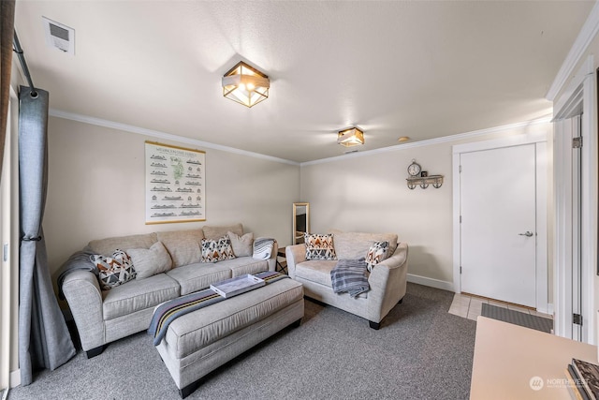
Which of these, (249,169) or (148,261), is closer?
(148,261)

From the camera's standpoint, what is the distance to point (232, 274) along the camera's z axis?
293 cm

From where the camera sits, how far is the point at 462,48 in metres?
1.45

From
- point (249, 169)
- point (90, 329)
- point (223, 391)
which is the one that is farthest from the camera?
point (249, 169)

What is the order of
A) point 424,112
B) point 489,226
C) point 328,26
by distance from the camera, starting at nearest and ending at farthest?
point 328,26
point 424,112
point 489,226

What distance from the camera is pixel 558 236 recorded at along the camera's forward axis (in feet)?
6.28

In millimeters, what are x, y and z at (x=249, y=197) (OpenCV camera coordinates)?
(-967, -54, 4320)

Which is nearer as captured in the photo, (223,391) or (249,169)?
(223,391)

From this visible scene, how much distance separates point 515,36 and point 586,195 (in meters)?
1.09

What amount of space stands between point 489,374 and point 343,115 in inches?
93.8

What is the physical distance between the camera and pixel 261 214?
14.9 ft

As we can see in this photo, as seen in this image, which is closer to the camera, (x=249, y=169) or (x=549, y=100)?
(x=549, y=100)

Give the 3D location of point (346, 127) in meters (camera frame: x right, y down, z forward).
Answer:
(0.63, -0.96, 2.97)

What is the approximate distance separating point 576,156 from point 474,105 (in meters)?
0.91

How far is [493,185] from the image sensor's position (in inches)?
118

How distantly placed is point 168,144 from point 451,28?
135 inches

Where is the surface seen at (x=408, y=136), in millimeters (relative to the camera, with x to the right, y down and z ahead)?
(1610, -940, 3303)

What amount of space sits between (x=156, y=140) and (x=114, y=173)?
2.24 ft

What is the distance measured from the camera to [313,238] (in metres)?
3.46

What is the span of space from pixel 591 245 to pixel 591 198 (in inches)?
11.0

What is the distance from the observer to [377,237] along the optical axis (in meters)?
3.17

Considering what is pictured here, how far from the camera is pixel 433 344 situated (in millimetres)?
2098

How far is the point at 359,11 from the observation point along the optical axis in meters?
1.18
